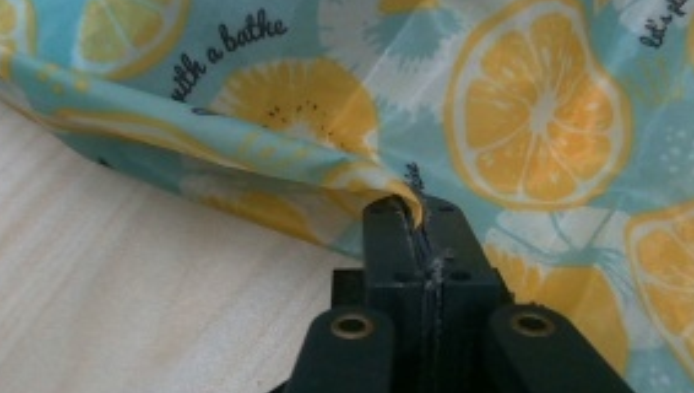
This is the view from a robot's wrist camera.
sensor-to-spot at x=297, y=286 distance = 12 cm
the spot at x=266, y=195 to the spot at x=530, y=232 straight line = 6 cm
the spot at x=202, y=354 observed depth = 12 cm
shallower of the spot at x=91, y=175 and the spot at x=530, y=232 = the spot at x=530, y=232
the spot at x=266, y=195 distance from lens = 11 cm
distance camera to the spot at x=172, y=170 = 12 cm
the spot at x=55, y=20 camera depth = 12 cm
